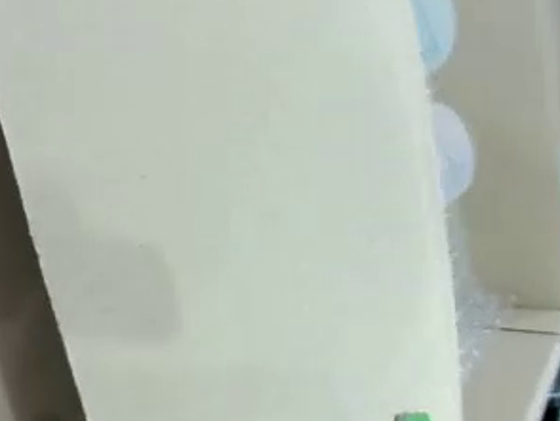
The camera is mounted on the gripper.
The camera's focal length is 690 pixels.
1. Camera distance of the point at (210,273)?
roughly 7.1 in
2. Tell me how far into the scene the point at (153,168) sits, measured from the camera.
roughly 6.6 in
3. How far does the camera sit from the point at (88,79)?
roughly 6.2 in
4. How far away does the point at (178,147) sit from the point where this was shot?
roughly 6.7 in
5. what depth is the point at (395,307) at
roughly 8.6 in
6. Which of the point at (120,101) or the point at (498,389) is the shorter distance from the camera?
the point at (120,101)
